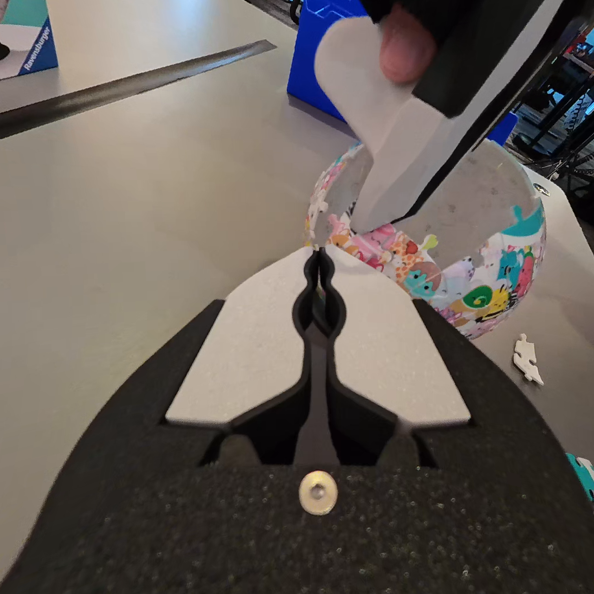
point x=115, y=62 distance from viewpoint (centimetres):
31.0
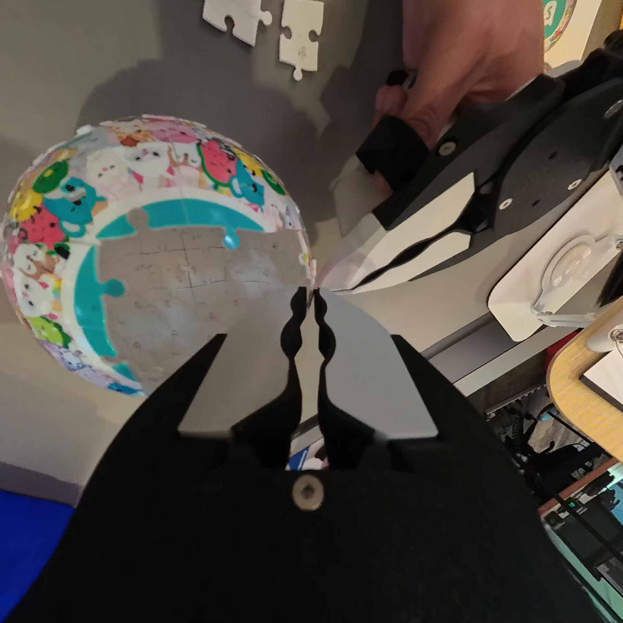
point x=284, y=13 distance from viewpoint (centimetres):
15.2
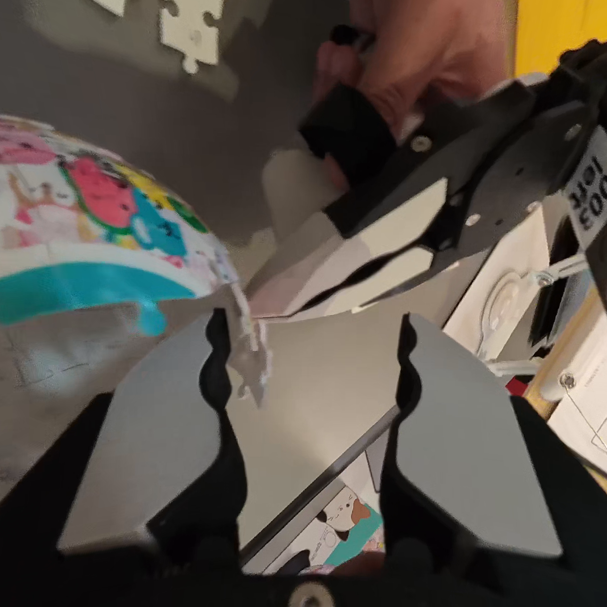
point x=386, y=436 distance from viewpoint (centimetres):
40.1
